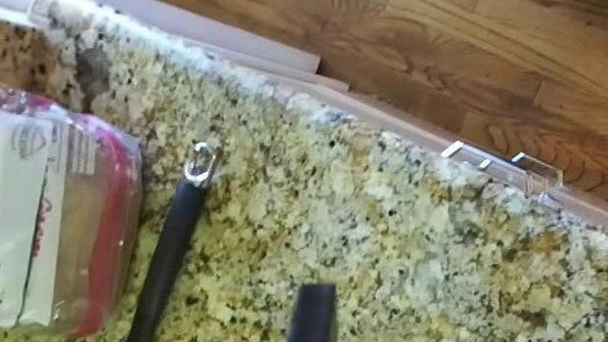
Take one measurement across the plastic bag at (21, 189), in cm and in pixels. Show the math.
Physical size ≈ 17.2 cm
Opposite edges: (13, 325), (27, 93)
Size in pixels = √((27 - 13)² + (325 - 93)²) = 232 px
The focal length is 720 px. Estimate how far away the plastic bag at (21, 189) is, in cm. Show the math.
Depth = focal length × physical size / size in pixels = 720 × 17.2 / 232 = 53.4 cm
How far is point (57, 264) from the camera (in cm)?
53.1
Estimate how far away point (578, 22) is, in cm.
133.9
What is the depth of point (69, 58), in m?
0.571
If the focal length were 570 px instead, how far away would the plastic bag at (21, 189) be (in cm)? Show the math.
Depth = focal length × physical size / size in pixels = 570 × 17.2 / 232 = 42.3 cm
